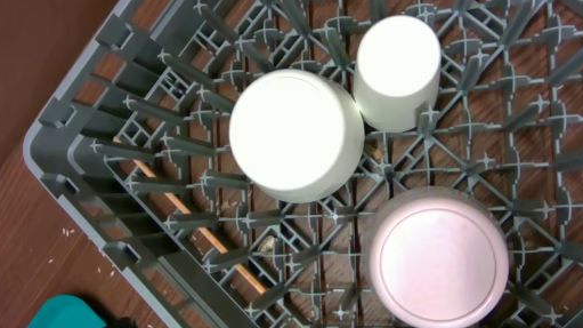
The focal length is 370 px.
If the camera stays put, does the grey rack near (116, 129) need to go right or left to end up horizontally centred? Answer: right
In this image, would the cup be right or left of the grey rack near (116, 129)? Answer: right
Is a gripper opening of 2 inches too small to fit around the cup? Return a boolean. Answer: true
